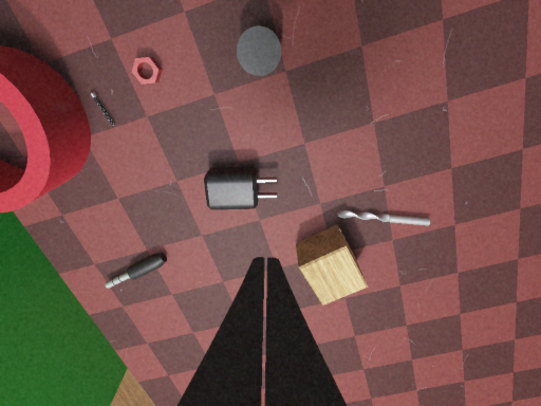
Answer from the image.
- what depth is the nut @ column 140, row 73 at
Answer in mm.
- Its depth is about 211 mm.
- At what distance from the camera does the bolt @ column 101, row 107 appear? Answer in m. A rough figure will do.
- I'd estimate 0.22 m.
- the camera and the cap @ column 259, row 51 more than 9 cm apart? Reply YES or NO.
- YES.
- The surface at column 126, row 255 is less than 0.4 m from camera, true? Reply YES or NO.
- YES.
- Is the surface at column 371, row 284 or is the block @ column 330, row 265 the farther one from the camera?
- The surface at column 371, row 284 is further away.
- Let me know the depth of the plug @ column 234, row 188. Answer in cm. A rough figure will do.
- I'd estimate 23 cm.
